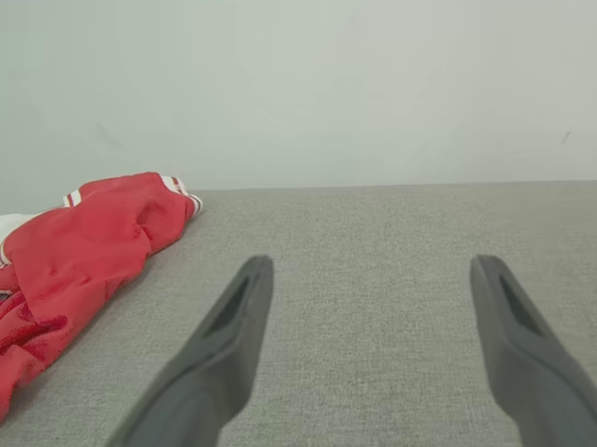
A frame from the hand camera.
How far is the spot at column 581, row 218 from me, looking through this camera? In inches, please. 14.1 inches
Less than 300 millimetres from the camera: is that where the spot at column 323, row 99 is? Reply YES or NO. NO
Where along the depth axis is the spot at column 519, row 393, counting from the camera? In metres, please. 0.075 metres
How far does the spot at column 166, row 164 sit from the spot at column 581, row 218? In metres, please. 0.498 metres
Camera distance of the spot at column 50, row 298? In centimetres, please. 30.2 centimetres
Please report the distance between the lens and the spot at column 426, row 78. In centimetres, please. 57.5 centimetres
